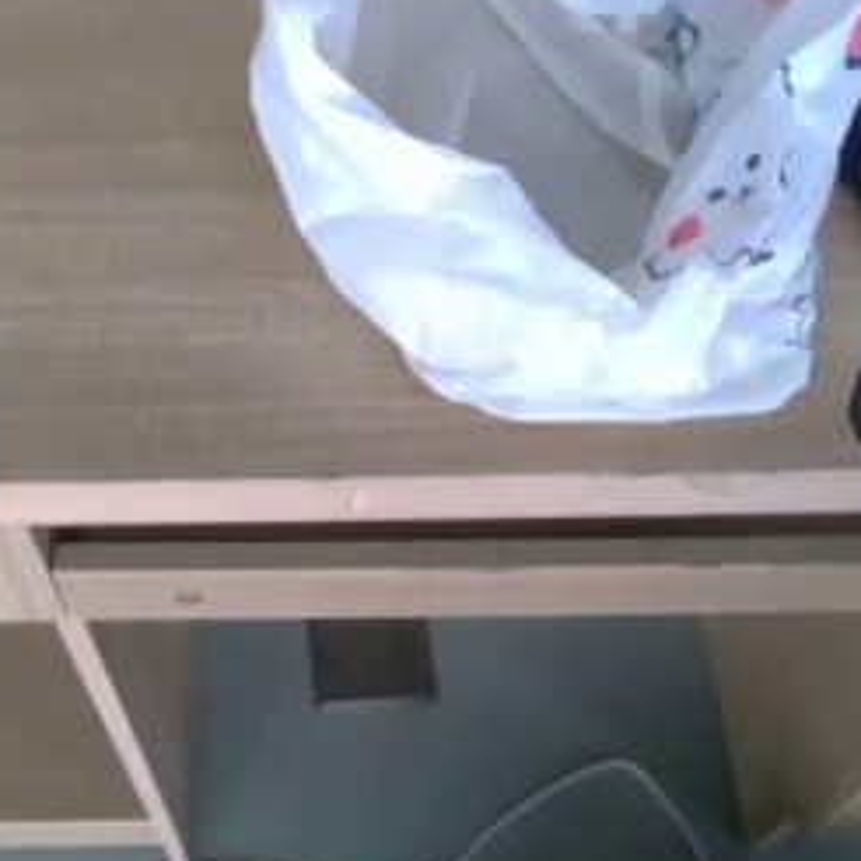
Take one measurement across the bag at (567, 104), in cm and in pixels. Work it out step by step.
Actual span: about 20.4 cm
Opposite edges: (253, 104), (855, 104)
Span in the image = 855 - 253 = 602 px
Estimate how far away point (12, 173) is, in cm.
44.9
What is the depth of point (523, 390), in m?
0.35
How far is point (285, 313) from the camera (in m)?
0.41
